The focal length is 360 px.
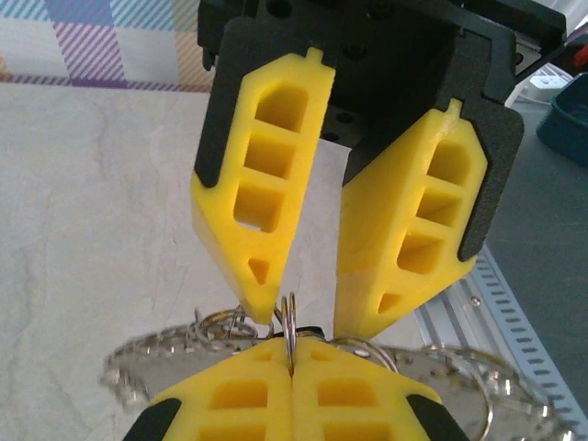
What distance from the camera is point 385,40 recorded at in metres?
0.097

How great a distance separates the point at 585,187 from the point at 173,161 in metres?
0.614

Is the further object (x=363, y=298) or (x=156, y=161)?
(x=156, y=161)

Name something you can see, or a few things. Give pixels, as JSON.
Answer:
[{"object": "keyring", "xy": [292, 317]}]

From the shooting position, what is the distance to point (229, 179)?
0.261ft

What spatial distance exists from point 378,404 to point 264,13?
0.278 ft

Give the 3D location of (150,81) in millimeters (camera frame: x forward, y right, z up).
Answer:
(618, -239, 242)

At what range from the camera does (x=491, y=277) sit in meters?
0.418

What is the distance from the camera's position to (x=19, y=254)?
0.359 metres

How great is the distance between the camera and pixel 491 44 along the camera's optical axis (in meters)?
0.090

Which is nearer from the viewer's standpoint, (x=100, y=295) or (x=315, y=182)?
(x=100, y=295)

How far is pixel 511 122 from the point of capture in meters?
0.090

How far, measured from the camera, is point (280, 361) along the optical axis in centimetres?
7.7

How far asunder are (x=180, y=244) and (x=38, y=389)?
17.3 centimetres

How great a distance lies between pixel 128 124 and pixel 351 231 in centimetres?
49.1

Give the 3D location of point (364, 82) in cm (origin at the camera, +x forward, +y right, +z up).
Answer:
(11.3, 2.4, 4.4)

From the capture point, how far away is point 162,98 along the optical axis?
0.566 metres

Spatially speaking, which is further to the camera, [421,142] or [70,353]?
[70,353]
